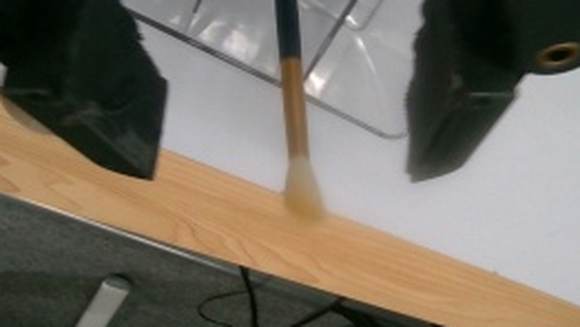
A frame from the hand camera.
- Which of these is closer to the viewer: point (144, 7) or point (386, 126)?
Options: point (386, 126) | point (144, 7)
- point (144, 7)
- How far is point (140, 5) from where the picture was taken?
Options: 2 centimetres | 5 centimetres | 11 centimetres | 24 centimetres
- 24 centimetres
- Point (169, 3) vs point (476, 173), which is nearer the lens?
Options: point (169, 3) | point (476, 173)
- point (169, 3)
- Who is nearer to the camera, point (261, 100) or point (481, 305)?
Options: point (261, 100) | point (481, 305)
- point (261, 100)
